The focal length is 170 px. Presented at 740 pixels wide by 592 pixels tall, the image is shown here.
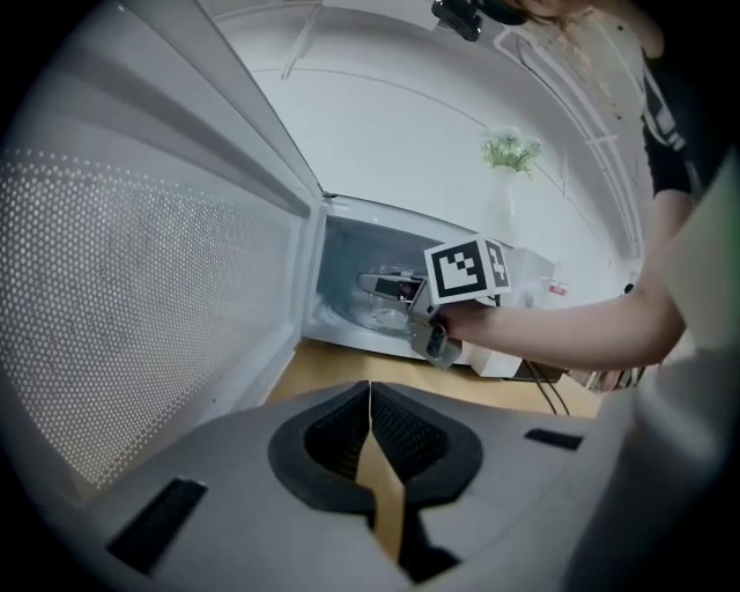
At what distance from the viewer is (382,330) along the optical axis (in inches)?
12.44

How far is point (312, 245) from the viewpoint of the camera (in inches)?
9.59

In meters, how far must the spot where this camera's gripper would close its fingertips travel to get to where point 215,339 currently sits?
0.11

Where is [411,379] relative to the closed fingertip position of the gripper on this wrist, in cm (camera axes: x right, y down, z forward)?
(5.9, 8.5, 15.5)

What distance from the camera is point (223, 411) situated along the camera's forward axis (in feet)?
0.30

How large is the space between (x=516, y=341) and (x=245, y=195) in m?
0.28

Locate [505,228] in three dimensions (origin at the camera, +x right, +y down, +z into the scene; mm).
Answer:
(300, -149, 314)

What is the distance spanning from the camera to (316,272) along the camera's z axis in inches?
10.73

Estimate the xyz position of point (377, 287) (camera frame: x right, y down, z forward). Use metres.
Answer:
(0.011, -0.012, 0.241)

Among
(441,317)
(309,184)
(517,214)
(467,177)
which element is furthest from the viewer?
(467,177)

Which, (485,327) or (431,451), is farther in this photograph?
(485,327)

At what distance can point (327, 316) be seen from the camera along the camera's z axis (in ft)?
1.06

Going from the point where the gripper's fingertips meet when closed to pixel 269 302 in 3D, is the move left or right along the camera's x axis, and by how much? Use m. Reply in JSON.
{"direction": "left", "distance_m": 0.114}

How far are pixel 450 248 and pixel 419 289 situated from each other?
0.189 ft

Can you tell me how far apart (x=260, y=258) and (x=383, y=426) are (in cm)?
15.6

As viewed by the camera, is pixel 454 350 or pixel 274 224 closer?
pixel 274 224

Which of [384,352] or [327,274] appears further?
[327,274]

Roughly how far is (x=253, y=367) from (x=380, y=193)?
44.8 cm

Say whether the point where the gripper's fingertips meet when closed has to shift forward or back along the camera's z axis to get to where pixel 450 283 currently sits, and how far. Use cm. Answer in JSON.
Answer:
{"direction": "forward", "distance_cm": 6.3}

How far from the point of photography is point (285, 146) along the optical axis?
9.6cm

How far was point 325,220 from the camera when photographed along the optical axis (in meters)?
0.25

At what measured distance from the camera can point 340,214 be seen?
0.808 feet

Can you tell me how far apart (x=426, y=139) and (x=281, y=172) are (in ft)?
1.53

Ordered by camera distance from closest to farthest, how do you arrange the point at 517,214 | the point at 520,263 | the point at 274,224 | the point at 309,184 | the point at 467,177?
the point at 274,224 < the point at 309,184 < the point at 520,263 < the point at 517,214 < the point at 467,177

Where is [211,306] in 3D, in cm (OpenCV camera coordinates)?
(-9.6, 0.7, 8.4)

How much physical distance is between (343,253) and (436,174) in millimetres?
336

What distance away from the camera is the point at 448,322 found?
0.679ft
